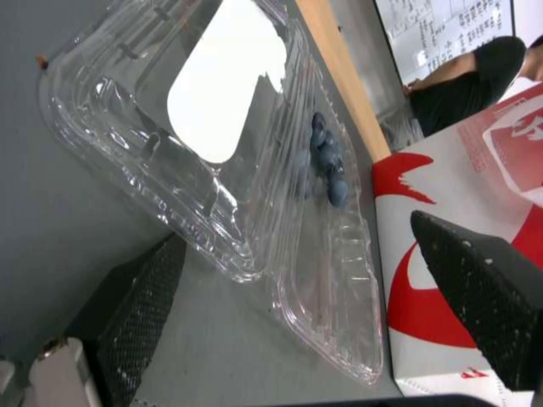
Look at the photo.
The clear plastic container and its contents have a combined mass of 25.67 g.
Quick check: how far is point (264, 295) from the spot at (227, 84)? 0.105 meters
So how far away from us is the spot at (227, 84) in this picture? Looks like 0.182 meters.
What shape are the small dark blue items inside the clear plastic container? They are small and round.
depth check: point (264, 295) vs point (446, 365), which is farther My answer is point (446, 365).
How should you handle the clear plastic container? Grip it gently by its rim, because the thin plastic could bend or crack.
Depth reading at point (132, 150)? 0.114 meters, roughly.
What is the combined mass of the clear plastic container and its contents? 25.67 g
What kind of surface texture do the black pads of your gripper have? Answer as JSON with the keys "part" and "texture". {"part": "gripper pads", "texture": "bumpy"}
